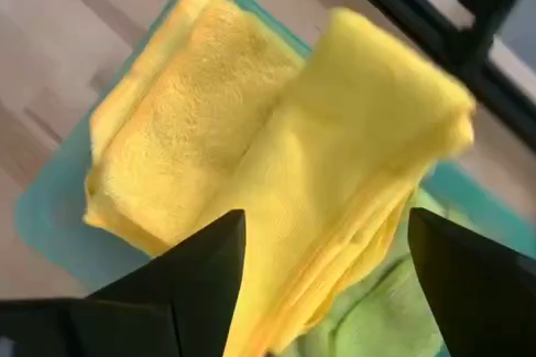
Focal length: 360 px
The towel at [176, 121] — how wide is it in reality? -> 0.081 m
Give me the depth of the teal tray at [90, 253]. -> 0.270 m
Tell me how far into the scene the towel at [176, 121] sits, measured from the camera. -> 0.206 m
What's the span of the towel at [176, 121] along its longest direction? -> 0.154 m
